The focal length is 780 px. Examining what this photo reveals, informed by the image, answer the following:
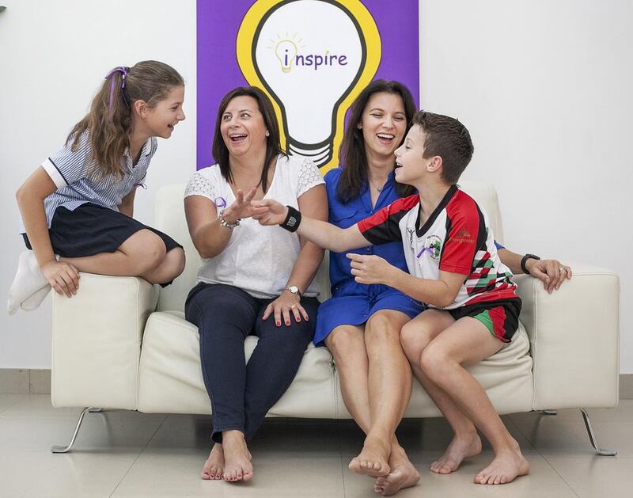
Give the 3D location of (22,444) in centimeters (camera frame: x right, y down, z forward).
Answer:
(-93, 62, 246)

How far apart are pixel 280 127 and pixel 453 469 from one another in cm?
167

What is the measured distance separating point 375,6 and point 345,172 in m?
1.03

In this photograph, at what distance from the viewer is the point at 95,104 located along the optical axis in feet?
7.92

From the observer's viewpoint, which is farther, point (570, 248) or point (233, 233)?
point (570, 248)

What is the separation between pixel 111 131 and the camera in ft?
7.84

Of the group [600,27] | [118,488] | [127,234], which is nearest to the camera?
[118,488]

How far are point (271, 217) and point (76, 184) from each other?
0.64m

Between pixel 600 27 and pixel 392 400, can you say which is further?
pixel 600 27

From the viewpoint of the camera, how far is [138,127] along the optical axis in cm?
249

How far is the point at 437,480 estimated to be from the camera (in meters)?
2.11

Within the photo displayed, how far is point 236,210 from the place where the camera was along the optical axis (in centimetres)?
232

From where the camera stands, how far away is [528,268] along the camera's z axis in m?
2.37

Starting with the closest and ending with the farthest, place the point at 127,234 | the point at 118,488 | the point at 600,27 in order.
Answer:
the point at 118,488
the point at 127,234
the point at 600,27

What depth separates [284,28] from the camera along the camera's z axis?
3.28m

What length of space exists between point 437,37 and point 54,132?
1674 mm

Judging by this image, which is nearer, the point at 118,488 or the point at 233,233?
the point at 118,488

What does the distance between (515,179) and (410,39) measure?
0.74 metres

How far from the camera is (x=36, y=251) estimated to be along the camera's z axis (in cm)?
235

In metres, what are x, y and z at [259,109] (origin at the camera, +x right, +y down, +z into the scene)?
(-0.19, -0.47, 2.60)

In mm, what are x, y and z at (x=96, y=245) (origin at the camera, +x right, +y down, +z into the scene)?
(-669, -12, 2361)

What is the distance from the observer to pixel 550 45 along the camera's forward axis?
3270 millimetres

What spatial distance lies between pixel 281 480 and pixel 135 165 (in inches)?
44.0
